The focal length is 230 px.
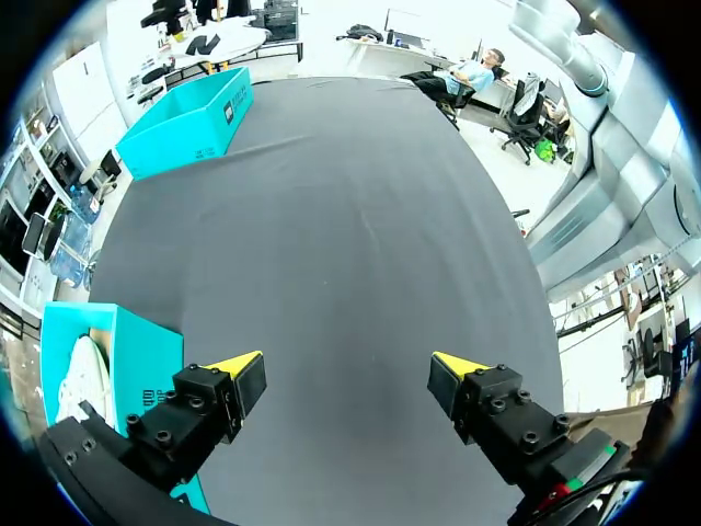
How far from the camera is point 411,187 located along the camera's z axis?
42.5 centimetres

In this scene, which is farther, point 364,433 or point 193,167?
point 193,167

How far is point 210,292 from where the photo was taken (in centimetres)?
29.9

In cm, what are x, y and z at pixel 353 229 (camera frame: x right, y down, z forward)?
(0.7, -6.3, 36.7)

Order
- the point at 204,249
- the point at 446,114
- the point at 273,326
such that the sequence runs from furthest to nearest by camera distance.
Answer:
1. the point at 446,114
2. the point at 204,249
3. the point at 273,326

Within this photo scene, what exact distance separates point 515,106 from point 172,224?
3.082m

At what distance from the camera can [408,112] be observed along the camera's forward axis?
0.598 m

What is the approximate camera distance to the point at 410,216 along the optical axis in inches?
15.40

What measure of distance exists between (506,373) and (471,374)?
0.014 m

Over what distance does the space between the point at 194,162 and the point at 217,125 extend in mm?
111

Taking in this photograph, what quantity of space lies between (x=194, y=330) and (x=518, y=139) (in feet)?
10.996

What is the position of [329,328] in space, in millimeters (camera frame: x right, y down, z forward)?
(-26, 78, 296)

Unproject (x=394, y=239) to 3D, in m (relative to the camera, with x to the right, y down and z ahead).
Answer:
(0.074, -0.047, 0.366)

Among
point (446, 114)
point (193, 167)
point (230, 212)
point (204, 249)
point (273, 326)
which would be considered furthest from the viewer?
point (446, 114)

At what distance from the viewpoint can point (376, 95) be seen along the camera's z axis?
2.105ft

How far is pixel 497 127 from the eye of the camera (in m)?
2.410

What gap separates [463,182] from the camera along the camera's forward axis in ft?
1.500

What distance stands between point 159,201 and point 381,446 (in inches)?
23.97

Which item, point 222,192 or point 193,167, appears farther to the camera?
point 193,167

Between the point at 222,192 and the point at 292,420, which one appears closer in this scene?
the point at 292,420

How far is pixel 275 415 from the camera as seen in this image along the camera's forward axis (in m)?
0.237

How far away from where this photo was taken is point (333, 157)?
1.470 feet

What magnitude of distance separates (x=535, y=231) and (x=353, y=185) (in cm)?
72.6
